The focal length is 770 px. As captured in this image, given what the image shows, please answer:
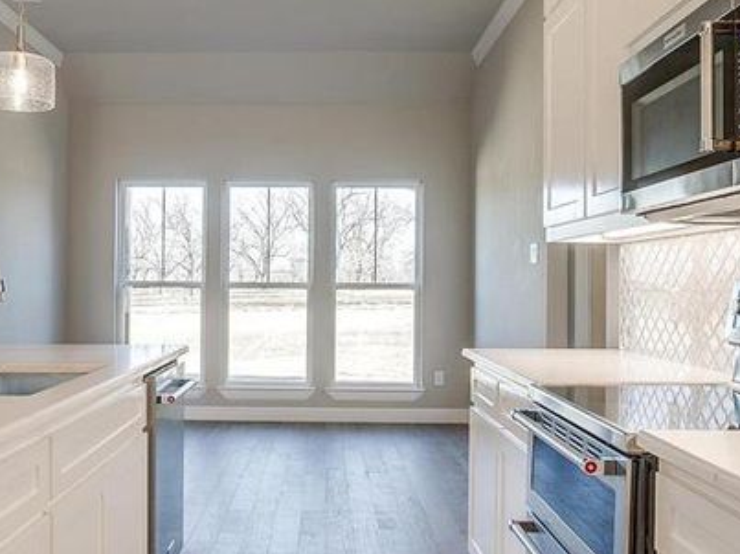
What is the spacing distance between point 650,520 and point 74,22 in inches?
197

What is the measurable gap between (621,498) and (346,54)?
4.95 metres

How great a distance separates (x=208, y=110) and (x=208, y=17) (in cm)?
136

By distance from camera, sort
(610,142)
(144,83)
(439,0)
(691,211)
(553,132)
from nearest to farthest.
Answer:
(691,211) < (610,142) < (553,132) < (439,0) < (144,83)

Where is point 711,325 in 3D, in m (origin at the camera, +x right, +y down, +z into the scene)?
(0.99, 0.14, 2.33)

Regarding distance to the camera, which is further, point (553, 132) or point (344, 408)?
point (344, 408)

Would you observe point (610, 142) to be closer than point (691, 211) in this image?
No

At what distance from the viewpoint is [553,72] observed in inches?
108

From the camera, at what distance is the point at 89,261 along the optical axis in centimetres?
631

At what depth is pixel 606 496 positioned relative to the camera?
1515 mm

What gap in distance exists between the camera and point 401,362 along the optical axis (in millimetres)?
6473

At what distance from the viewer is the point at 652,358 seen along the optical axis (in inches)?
106

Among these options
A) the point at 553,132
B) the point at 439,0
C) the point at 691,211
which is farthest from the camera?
the point at 439,0

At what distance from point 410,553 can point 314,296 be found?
3.31 meters

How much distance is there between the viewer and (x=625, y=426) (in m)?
1.46

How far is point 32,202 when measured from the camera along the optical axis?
5.49 metres

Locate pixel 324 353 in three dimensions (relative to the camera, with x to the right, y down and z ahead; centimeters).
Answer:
(-40, 63, 641)

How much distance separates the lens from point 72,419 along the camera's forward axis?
1.77 metres

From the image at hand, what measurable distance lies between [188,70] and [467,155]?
2.33 m

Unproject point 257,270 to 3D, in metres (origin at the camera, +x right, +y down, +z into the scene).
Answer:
(-0.95, -0.05, 6.43)

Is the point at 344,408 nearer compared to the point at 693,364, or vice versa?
the point at 693,364

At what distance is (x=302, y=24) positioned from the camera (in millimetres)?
5204

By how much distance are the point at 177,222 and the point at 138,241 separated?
36 cm
